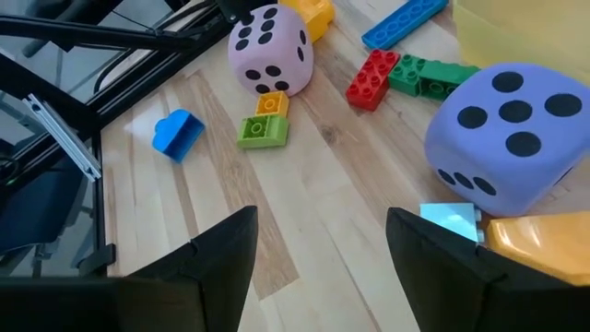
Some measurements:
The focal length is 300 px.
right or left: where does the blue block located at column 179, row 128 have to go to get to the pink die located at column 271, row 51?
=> Right
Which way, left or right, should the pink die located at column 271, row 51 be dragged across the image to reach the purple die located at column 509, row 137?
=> Right
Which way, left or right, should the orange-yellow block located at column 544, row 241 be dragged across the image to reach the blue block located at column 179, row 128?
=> Left
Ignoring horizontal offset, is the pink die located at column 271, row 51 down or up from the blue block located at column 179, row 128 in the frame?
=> Up
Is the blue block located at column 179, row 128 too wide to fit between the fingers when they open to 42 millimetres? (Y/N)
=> Y
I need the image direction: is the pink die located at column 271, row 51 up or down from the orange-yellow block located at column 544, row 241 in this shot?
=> Up
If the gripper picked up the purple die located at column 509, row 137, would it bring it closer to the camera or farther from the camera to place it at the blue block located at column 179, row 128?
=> Farther
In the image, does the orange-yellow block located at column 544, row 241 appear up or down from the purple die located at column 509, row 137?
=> Down
